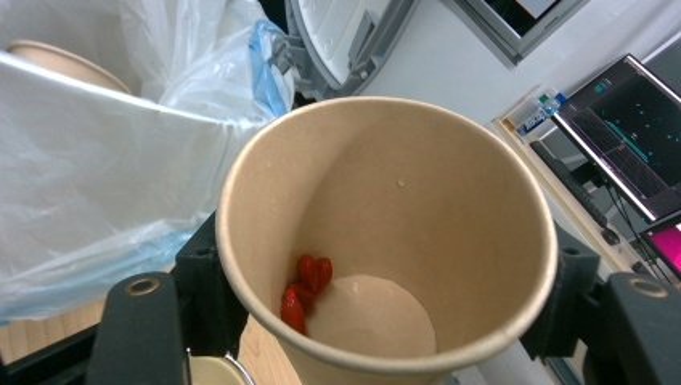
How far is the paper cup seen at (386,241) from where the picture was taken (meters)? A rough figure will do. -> Looks like 0.14 meters.
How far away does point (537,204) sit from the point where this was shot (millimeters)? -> Somewhere near 75 millimeters.
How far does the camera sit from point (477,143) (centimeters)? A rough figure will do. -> Depth: 9 centimeters.
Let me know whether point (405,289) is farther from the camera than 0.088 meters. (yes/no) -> yes
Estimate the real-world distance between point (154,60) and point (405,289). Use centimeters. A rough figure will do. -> roughly 26 centimeters
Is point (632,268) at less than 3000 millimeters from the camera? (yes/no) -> yes
